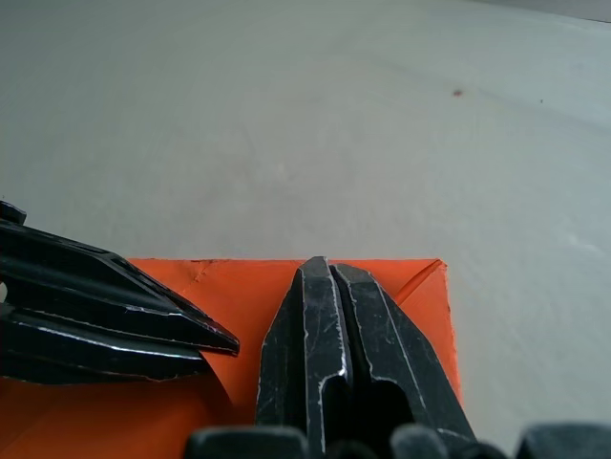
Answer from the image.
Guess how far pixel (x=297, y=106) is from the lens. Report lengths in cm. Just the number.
16.0
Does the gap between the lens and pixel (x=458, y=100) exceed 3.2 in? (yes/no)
yes
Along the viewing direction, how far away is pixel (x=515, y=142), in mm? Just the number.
127
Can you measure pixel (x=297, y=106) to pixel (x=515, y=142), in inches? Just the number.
3.4
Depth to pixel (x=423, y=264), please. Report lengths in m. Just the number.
0.107
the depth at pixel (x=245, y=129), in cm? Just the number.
15.7
